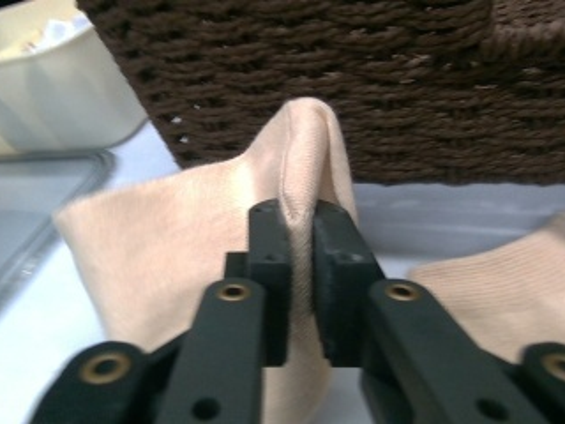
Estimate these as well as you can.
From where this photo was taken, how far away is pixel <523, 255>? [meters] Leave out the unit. 0.116
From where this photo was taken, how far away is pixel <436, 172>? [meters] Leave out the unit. 0.161
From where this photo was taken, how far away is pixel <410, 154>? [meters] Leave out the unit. 0.160
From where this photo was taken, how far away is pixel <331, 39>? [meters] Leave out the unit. 0.134
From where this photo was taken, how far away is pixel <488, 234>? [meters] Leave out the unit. 0.144
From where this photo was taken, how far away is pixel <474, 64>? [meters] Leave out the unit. 0.131
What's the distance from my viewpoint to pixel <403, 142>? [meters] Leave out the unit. 0.158
